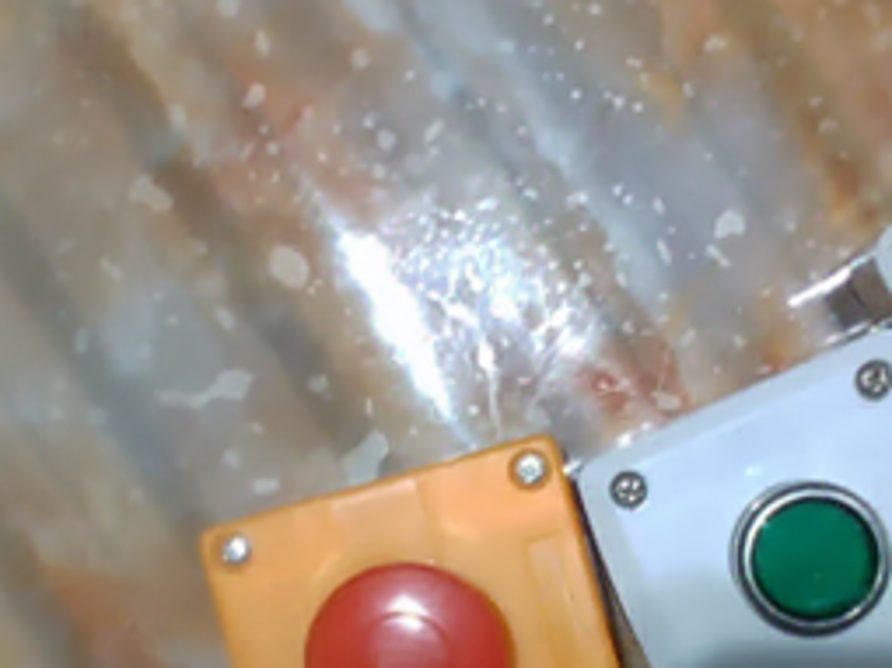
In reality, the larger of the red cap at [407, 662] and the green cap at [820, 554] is the red cap.
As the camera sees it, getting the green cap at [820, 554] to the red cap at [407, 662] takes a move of 79mm left, 21mm down and 2mm forward.
